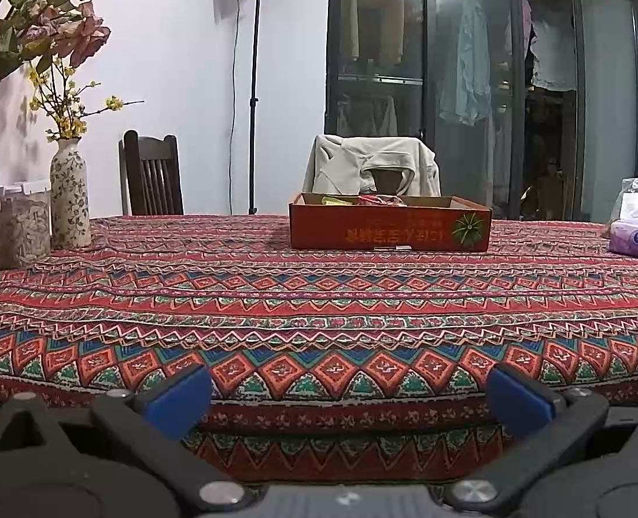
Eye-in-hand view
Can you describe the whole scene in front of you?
A table with a red patterned cloth fills most of the view, holding an open red box, a flower vase on the left and some packaged items near the edges. Behind it are a dark wooden chair, a pale garment draped over a seat back, a white wall and glass doors with clothes hanging behind them. Your gripper's dark jaws with blue pads are in the foreground.
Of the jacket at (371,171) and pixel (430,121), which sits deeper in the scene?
pixel (430,121)
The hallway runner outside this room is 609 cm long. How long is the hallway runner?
609 cm
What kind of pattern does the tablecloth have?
It has bands of zigzags and diamonds.
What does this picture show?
It shows a table covered with a patterned red cloth, with an open red box and a vase of flowers on it, seen past the dark jaws of a gripper.
